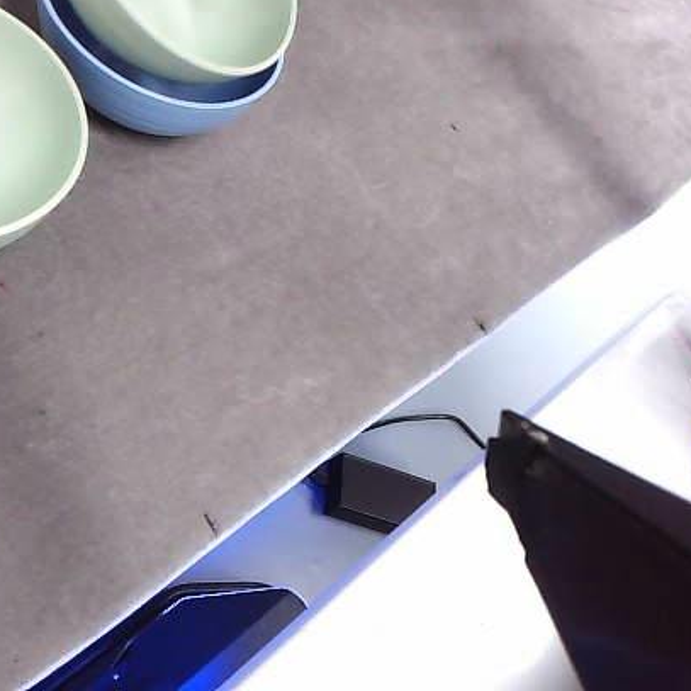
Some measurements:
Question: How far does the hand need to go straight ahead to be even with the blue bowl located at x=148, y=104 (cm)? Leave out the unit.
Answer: 28.2

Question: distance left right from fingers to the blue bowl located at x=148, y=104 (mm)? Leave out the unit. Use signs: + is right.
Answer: -44

